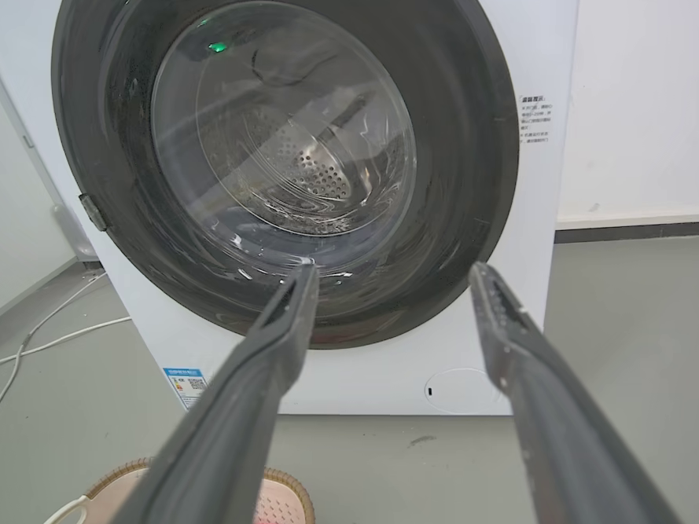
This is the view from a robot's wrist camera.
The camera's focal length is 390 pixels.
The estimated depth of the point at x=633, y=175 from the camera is 0.922 m.
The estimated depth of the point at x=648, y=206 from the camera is 0.957 m.
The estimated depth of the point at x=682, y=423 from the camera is 0.582 m.
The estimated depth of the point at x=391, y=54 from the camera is 0.349 m.
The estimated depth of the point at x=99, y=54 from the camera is 0.398 m.
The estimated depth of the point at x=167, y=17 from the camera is 0.378 m.
